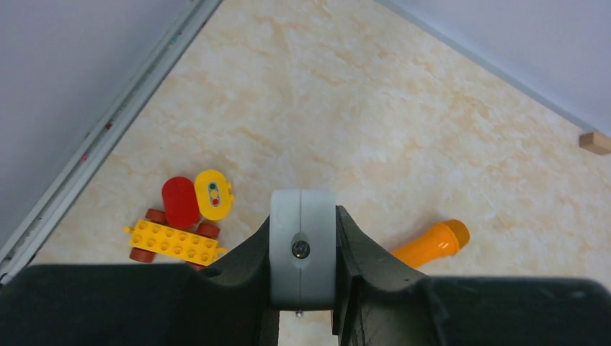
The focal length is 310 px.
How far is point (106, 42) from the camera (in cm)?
38.0
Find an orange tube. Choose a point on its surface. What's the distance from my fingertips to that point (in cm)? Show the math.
Where the fingertips would meet: at (310, 213), depth ~ 14.9 cm
Orange tube: at (444, 239), depth ~ 42.7 cm
Ahead = object depth - fingertip depth = 42.7 - 14.9 = 27.8 cm
Right of the fingertips ~ 18.4 cm
Down from the fingertips ~ 7.2 cm
Total distance = sqrt(ahead**2 + right**2 + down**2) = sqrt(27.8**2 + 18.4**2 + 7.2**2) = 34.1 cm
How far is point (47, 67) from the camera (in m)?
0.32
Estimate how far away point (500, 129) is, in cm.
54.2
